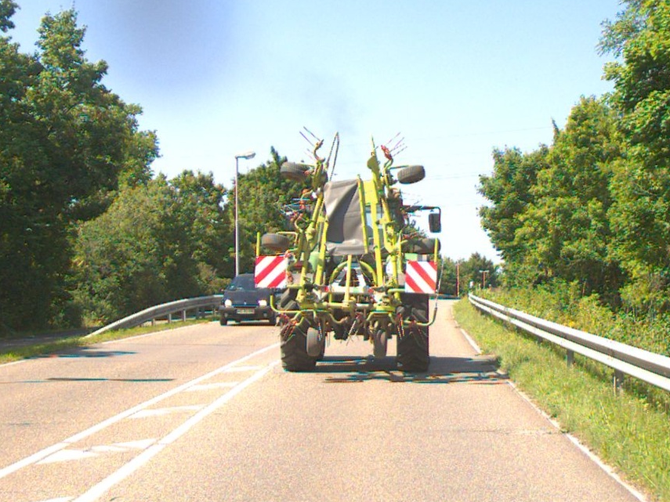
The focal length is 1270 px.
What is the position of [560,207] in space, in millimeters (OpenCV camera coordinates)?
(8800, -1586, 49024)

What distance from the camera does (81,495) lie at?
8606 mm

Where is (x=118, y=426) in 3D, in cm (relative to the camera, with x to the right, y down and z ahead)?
(-211, 163, 1242)

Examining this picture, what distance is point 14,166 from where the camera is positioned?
3867 centimetres

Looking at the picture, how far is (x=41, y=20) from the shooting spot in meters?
40.3

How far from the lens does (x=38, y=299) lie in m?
41.5

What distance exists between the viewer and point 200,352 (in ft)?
77.9

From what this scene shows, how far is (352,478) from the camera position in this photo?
9.27m

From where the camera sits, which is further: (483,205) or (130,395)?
(483,205)

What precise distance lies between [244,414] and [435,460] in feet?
12.2

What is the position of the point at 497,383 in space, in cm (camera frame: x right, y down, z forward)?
(225, 173, 1733)

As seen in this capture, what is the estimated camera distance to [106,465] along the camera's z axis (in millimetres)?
9932

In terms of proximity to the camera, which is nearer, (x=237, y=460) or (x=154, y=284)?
(x=237, y=460)

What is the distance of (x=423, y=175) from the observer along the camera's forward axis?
18029 millimetres

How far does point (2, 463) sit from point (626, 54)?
1554 cm

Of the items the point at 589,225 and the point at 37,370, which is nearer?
the point at 37,370

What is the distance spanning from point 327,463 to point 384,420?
10.2 ft

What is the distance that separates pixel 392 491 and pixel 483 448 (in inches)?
89.9

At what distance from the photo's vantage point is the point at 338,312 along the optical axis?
64.6ft

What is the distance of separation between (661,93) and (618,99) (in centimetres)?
104

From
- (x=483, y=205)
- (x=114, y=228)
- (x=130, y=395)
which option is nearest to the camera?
(x=130, y=395)

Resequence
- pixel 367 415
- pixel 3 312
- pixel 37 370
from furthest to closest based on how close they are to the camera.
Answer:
pixel 3 312
pixel 37 370
pixel 367 415

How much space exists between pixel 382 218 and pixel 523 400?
3820 millimetres
